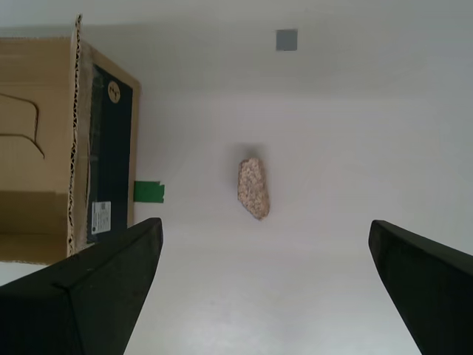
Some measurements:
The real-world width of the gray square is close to 2.3 centimeters.
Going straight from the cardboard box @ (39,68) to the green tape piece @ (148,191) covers 18.3 centimeters.
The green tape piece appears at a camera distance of 35.3 centimeters.
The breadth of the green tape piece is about 2.5 centimeters.
